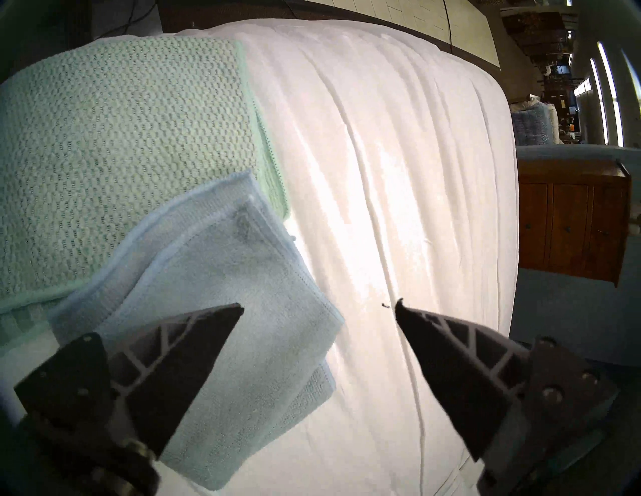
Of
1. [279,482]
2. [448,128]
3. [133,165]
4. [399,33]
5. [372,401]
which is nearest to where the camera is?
[133,165]

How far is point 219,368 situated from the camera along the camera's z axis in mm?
123

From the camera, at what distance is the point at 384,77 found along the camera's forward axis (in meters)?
0.229

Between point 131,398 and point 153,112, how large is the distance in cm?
13.1

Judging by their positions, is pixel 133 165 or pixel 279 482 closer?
pixel 133 165

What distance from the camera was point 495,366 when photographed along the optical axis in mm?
60

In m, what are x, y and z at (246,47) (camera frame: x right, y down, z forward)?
(-0.052, -0.143, 0.158)

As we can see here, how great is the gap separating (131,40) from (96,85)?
1.45 inches

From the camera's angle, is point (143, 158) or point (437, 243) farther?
point (437, 243)

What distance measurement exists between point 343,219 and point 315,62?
0.132m

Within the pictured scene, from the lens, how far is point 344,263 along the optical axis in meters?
0.198

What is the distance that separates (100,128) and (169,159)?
0.038m

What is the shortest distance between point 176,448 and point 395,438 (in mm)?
300

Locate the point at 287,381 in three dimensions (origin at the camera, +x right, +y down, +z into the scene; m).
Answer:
(-0.020, 0.090, 0.152)

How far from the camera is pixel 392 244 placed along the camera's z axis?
23.5cm

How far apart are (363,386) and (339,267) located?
13.2 centimetres

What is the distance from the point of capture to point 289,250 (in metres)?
0.148

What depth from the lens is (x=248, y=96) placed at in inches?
5.74

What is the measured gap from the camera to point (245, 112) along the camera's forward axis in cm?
14.4

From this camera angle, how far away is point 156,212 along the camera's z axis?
4.34 inches

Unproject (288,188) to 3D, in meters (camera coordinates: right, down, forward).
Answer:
(-0.019, -0.037, 0.164)

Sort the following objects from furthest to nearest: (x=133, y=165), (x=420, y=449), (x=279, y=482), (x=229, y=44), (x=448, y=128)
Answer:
(x=420, y=449), (x=448, y=128), (x=279, y=482), (x=229, y=44), (x=133, y=165)
